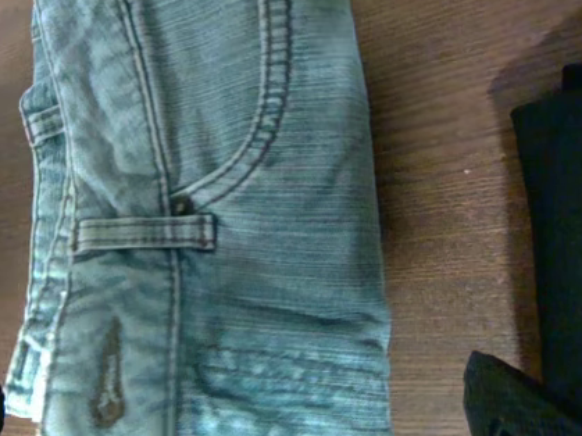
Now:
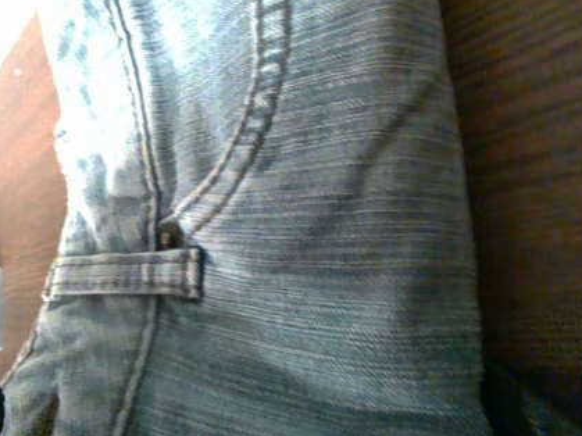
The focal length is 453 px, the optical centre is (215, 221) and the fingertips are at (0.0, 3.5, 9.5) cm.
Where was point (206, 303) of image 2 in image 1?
[219, 251]
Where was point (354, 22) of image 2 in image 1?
[331, 84]
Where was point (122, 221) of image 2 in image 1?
[139, 193]
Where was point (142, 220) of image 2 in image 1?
[156, 193]
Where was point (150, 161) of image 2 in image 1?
[160, 149]
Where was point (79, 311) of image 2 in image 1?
[114, 261]
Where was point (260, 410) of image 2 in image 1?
[269, 313]
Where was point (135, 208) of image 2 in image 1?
[148, 184]
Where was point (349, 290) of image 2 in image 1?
[324, 240]
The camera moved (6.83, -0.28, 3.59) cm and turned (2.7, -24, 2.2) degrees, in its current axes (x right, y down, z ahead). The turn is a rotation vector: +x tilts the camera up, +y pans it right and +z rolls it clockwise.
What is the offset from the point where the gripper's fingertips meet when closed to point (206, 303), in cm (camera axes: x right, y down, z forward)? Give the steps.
In image 1: (219, 251)
Lens distortion: small
Without the rotation = (219, 251) rotated by (-2.7, 24, -2.2) degrees = (424, 273)
Parallax in x = 424 − 206 = 218 px
Pixels from centre = 424 − 215 = 209 px
Depth = (focal length × move right − pixels from centre × move ahead) / parallax = (453 × 6.83 − 209 × 3.59) / 218 = (3093.99 − 750.31) / 218 = 2343.68 / 218 = 10.8 cm
Right of the camera = (x − centre x) × depth / focal length = (206 − 215) × 10.8 / 453 = -0.2 cm
Down from the camera = (y − centre y) × depth / focal length = (303 − 221) × 10.8 / 453 = 2.0 cm
From the fingertips = (right, down, depth) − fingertips = (-0.2, 2.0, 10.8) − (0.0, 3.5, 9.5) = (-0.2, -1.5, 1.3) cm
Is that point where the fingertips would close? no
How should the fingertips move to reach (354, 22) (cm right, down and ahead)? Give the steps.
In image 1: (331, 84)
Lens distortion: small
Without the rotation = (331, 84) rotated by (-2.7, 24, -2.2) degrees = (563, 69)
Parallax in x = 563 − 354 = 209 px
Pixels from centre = 563 − 215 = 348 px
Depth = (focal length × move right − pixels from centre × move ahead) / parallax = (453 × 6.83 − 348 × 3.59) / 209 = (3093.99 − 1249.32) / 209 = 1844.67 / 209 = 8.8 cm
Right of the camera = (x − centre x) × depth / focal length = (354 − 215) × 8.8 / 453 = 2.7 cm
Down from the camera = (y − centre y) × depth / focal length = (22 − 221) × 8.8 / 453 = -3.9 cm
From the fingertips = (right, down, depth) − fingertips = (2.7, -3.9, 8.8) − (0.0, 3.5, 9.5) = (2.7, -7.4, -0.7) cm
Is that point where the fingertips would close? no
